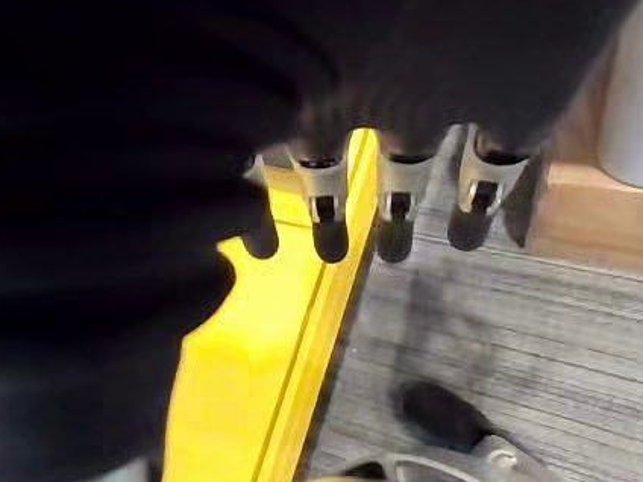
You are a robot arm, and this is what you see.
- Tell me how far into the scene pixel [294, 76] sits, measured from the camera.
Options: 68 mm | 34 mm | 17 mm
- 68 mm
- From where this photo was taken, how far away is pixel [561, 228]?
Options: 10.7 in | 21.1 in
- 21.1 in
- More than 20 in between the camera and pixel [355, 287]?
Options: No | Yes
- Yes
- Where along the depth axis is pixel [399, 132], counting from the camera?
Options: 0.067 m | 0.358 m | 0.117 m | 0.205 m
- 0.117 m
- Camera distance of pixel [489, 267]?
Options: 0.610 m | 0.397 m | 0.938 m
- 0.610 m
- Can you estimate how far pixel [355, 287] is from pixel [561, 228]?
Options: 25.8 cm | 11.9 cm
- 25.8 cm
